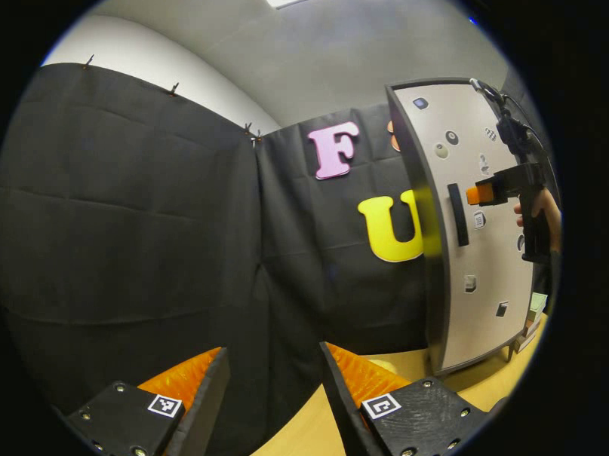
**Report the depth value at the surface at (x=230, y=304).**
About 968 mm

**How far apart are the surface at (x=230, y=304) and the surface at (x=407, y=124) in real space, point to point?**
About 997 mm

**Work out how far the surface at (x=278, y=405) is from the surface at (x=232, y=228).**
About 1137 mm

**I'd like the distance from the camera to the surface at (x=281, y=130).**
About 1346 mm

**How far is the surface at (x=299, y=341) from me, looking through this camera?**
About 1005 mm

